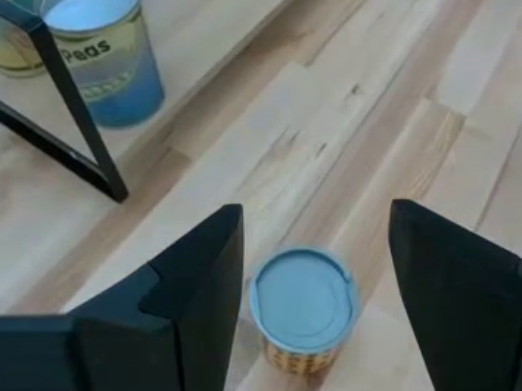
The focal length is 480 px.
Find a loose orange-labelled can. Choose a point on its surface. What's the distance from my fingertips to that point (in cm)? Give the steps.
Where the fingertips would meet: pixel (316, 222), depth: about 11.0 cm
Loose orange-labelled can: pixel (303, 309), depth: about 28.4 cm
Forward = object depth - fingertip depth = 28.4 - 11.0 = 17.4 cm
Right of the fingertips: about 0.8 cm
Down from the fingertips: about 8.2 cm
Straight-line distance = sqrt(forward^2 + right^2 + down^2) = sqrt(17.4^2 + 0.8^2 + 8.2^2) = 19.3 cm
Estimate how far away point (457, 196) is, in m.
0.392
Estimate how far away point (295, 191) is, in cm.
39.3
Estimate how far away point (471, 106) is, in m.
0.450
